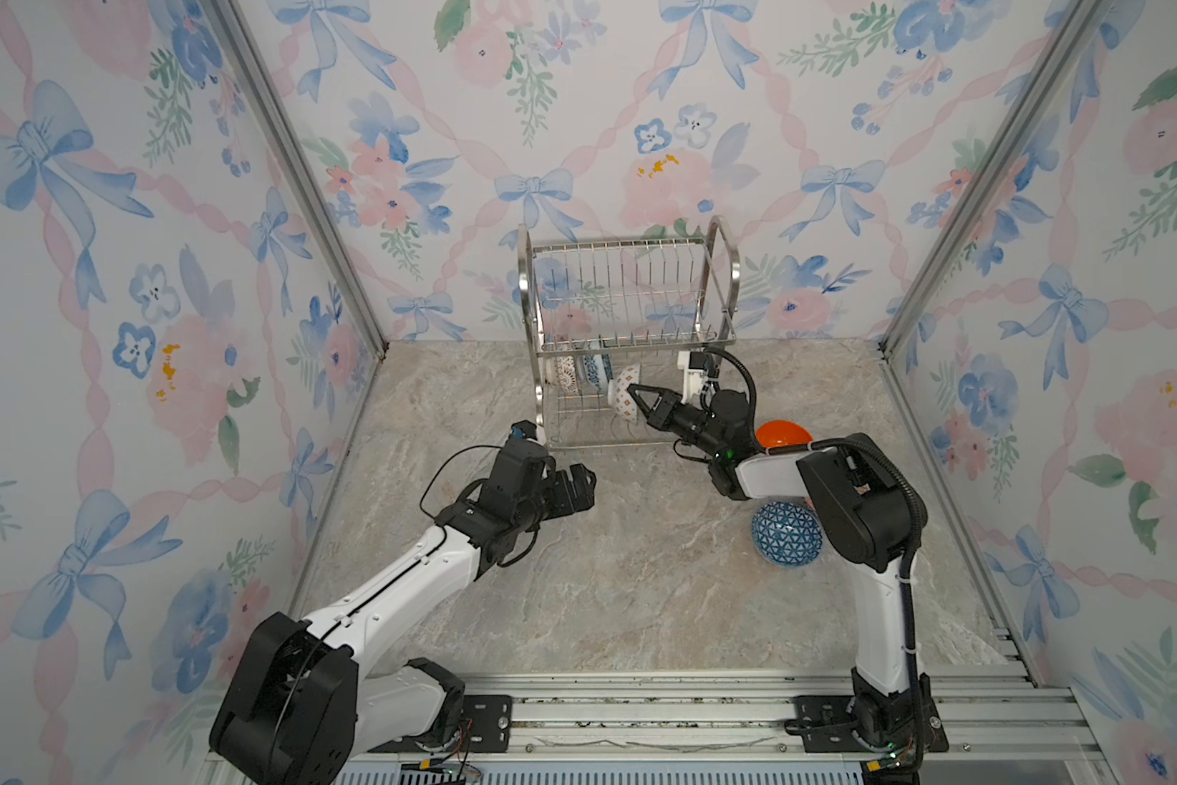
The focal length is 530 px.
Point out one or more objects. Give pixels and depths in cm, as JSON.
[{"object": "maroon white pattern bowl", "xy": [565, 367], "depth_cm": 100.3}, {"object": "aluminium base rail", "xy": [568, 738], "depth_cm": 75.3}]
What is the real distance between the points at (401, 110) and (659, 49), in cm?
42.2
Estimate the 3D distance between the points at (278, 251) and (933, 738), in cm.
124.5
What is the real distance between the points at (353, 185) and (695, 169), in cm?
61.4
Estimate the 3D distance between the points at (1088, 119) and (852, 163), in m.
0.310
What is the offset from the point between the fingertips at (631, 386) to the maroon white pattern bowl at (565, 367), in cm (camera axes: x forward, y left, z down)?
5.8, 12.1, -3.6
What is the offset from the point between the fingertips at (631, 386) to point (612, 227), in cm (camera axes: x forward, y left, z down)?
9.0, 3.1, -31.0
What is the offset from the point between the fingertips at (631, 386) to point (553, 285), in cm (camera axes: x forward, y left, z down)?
19.2, 15.5, -22.0
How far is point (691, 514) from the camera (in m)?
0.964
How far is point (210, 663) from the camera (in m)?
0.736
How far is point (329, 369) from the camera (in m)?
1.074
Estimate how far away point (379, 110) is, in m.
0.866
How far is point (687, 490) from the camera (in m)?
0.995
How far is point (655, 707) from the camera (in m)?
0.779
